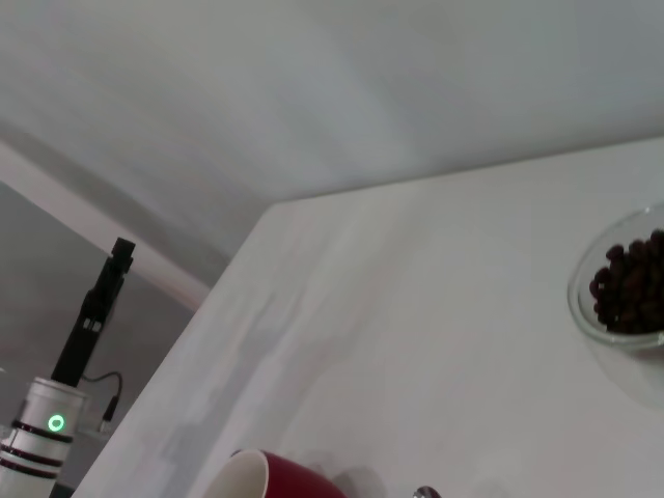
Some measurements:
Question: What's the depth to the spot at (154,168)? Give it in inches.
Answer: It's roughly 46.8 in from the lens.

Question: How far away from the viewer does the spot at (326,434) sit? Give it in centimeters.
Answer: 52.8 cm, roughly.

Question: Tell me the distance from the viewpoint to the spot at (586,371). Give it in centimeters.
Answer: I'd estimate 38.0 cm.

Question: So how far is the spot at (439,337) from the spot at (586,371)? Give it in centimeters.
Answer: About 13.8 cm, straight-line.

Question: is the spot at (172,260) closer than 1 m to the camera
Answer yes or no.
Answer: No.

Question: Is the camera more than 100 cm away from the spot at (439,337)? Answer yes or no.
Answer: No.

